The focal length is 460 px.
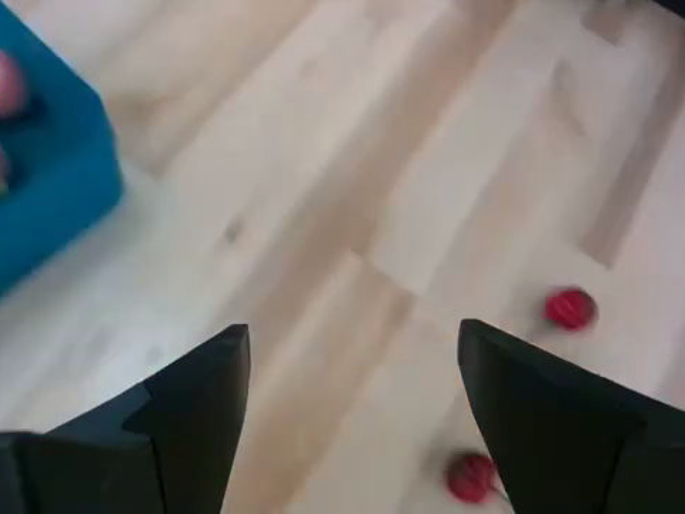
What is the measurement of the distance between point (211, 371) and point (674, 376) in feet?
0.93

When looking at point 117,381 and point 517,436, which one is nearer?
point 517,436

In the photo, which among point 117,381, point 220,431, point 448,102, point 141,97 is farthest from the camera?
point 448,102

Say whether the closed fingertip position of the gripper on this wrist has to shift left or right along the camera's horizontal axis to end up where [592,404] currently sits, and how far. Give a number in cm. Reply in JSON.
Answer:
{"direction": "right", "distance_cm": 3.3}

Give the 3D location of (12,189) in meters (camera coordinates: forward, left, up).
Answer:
(0.229, 0.174, 0.036)

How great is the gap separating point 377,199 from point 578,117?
0.497 feet

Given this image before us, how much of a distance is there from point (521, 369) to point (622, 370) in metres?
0.22

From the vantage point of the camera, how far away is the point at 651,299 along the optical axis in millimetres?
278

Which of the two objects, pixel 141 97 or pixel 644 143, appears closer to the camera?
pixel 141 97

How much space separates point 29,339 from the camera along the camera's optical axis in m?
0.21

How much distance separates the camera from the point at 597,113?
315 millimetres

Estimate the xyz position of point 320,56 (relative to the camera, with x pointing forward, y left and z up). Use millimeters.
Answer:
(291, 14, 126)

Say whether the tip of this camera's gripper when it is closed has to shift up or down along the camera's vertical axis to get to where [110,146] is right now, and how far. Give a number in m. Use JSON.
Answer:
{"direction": "up", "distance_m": 0.068}

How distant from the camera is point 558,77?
31.8 cm

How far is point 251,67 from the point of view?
280mm

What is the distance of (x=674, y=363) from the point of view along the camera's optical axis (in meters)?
0.27

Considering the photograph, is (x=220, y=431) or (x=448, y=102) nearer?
(x=220, y=431)

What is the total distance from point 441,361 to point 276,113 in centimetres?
16.9

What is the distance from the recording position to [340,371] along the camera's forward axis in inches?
9.19

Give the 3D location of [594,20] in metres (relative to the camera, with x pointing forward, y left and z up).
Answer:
(0.340, -0.178, 0.168)

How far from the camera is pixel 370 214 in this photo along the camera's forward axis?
0.26 m

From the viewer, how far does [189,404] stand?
0.220 feet

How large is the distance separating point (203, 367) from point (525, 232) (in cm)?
24.0

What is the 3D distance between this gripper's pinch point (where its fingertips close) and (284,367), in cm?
12.8

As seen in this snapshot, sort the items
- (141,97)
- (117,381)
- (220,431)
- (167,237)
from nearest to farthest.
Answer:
(220,431), (117,381), (167,237), (141,97)

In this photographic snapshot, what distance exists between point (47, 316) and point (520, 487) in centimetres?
22.1

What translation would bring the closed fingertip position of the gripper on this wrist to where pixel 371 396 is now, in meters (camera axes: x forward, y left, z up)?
(0.123, -0.012, -0.050)
